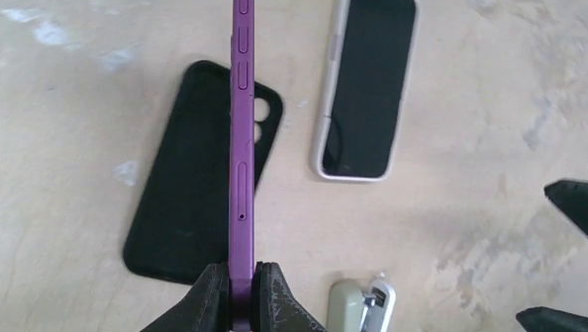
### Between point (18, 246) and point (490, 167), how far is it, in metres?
0.424 m

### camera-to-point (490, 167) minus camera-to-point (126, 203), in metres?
0.174 m

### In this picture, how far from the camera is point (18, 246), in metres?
0.246 m

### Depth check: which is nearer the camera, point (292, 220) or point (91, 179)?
Point (91, 179)

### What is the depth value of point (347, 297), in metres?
0.354 m

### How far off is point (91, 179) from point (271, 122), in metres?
0.130 m

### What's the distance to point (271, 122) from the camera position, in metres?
0.315 m

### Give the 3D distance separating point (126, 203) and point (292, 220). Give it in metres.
0.130 m

